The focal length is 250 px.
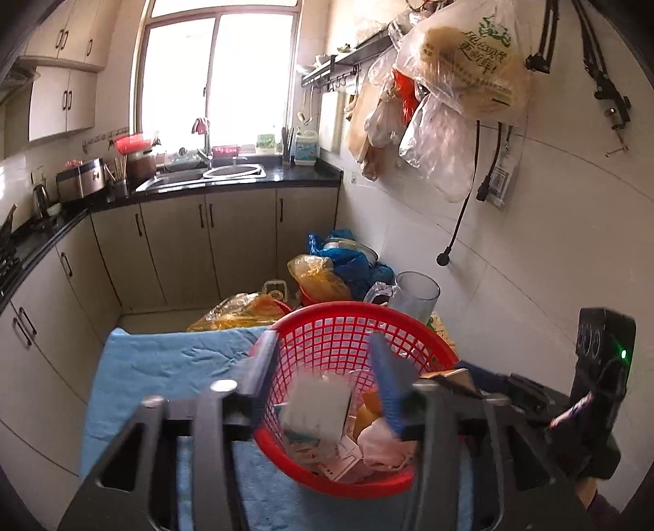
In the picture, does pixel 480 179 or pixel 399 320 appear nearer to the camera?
pixel 399 320

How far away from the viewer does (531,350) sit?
372mm

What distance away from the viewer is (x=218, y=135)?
141.5cm

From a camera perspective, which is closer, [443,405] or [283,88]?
[443,405]

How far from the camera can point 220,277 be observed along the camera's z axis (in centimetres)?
135.6

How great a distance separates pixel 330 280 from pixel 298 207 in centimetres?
61.4

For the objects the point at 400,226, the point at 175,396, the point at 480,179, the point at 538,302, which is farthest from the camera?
the point at 400,226

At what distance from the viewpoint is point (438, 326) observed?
46.9 centimetres

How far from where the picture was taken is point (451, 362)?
21.9cm

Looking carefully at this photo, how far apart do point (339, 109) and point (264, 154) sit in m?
0.667

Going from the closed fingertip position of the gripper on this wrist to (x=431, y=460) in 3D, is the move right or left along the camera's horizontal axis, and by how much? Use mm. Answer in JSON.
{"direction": "right", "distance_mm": 26}

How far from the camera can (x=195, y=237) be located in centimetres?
118.3

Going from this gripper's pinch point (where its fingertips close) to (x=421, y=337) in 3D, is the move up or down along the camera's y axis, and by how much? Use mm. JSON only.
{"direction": "down", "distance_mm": 36}

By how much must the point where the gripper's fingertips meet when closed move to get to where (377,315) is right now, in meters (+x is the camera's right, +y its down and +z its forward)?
(0.059, 0.015, 0.149)

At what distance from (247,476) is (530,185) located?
67.5cm

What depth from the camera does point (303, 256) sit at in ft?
2.965

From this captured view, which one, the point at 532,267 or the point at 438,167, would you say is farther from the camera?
the point at 438,167

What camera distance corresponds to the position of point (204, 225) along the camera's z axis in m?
1.168

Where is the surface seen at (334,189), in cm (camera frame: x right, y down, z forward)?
(4.5, -44.2, 128.8)

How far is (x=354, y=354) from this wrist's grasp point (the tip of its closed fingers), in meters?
0.178

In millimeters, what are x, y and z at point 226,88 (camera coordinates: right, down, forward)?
(-665, -1238, 1253)

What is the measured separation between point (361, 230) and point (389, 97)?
0.607 m

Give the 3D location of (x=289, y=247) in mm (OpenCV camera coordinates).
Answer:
(-204, -140, 1390)

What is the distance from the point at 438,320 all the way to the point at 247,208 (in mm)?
1040

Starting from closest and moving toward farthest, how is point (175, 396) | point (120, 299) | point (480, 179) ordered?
point (175, 396)
point (480, 179)
point (120, 299)

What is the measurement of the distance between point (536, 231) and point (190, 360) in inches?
27.07

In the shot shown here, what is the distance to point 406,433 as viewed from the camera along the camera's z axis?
0.203 feet
